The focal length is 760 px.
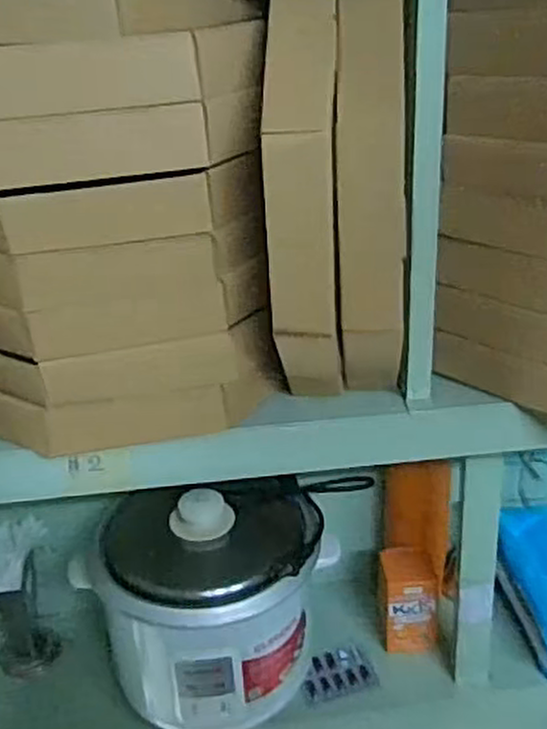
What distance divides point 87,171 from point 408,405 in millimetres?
290

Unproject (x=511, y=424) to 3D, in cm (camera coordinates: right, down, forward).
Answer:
(18.4, 4.6, 58.1)

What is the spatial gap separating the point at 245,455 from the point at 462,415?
175mm

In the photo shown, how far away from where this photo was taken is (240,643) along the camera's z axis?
2.518 feet

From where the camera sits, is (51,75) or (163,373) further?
(163,373)

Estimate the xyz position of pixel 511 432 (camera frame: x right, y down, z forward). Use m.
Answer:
(0.185, 0.052, 0.584)

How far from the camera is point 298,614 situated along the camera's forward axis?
0.807 meters

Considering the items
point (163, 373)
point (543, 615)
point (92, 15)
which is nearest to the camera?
point (92, 15)

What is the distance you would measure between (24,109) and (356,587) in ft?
2.366

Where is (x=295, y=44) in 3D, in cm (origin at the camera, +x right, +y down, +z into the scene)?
(1.3, -19.1, 45.0)

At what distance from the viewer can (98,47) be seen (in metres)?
0.440

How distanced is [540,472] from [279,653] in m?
0.389

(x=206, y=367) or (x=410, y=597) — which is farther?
(x=410, y=597)

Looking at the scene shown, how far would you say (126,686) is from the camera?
86.7cm

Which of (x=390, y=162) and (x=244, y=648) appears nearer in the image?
(x=390, y=162)

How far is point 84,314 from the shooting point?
511mm

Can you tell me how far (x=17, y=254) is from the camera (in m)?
0.478

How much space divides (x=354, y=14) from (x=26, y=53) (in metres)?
0.196

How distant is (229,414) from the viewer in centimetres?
55.8

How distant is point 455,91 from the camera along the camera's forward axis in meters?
0.509

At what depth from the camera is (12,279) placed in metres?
0.487

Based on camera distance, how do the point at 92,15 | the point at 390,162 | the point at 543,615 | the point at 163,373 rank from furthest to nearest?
the point at 543,615 → the point at 163,373 → the point at 390,162 → the point at 92,15

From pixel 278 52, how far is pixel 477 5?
5.38 inches
